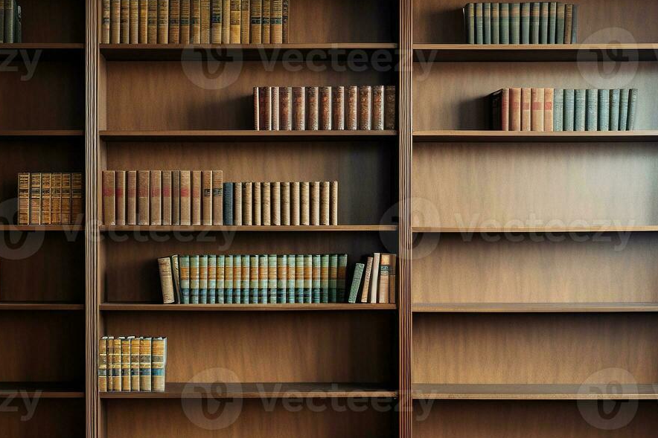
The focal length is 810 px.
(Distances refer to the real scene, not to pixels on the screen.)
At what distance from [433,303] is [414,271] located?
19 cm

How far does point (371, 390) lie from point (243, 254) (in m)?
0.87

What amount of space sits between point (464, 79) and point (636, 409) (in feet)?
5.92

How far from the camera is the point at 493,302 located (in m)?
4.00

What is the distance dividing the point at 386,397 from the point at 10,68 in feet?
7.80

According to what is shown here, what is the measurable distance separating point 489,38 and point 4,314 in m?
2.63

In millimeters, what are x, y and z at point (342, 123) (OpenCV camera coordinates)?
(59, -429, 3704)

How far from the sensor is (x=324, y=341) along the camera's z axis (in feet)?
13.0

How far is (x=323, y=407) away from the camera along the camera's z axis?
3.93m

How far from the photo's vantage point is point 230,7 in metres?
3.73

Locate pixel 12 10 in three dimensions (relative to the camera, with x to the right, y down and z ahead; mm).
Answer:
(-1447, -957, 3648)

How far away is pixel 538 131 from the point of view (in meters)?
3.76

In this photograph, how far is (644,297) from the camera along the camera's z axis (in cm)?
405

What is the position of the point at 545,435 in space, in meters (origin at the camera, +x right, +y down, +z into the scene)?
(1.05, 1.06, 4.01)

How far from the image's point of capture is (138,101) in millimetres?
3908

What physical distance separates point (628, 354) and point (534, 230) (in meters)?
0.88

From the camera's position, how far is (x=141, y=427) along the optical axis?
3.86m

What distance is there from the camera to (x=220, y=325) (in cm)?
392
